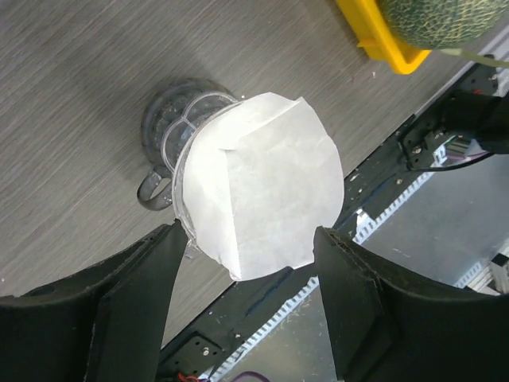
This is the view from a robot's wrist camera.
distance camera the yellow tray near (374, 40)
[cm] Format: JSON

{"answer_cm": 34.3}

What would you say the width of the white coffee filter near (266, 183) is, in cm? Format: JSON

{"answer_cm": 9.7}

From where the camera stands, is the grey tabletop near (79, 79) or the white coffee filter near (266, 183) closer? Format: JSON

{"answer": "white coffee filter"}

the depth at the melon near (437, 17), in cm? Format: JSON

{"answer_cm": 26.5}

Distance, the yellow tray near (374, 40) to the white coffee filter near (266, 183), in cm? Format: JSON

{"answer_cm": 26.6}

